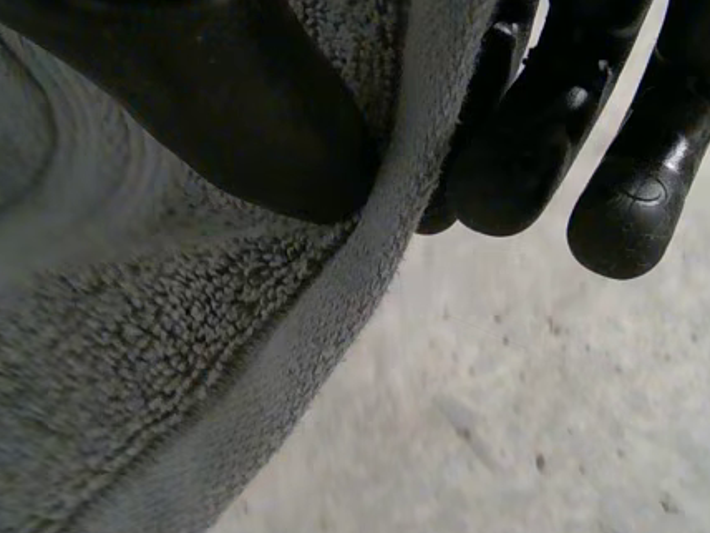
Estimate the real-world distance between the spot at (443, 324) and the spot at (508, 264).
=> ~8.2 centimeters
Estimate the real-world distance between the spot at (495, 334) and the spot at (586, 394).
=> ~8.8 centimeters
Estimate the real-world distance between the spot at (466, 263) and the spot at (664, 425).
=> ~20.8 centimeters
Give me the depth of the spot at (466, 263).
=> ~55.2 centimeters
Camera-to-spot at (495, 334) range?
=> ~52.6 centimeters
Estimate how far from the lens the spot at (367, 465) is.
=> ~47.8 centimeters
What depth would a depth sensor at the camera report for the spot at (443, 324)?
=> ~52.7 centimeters
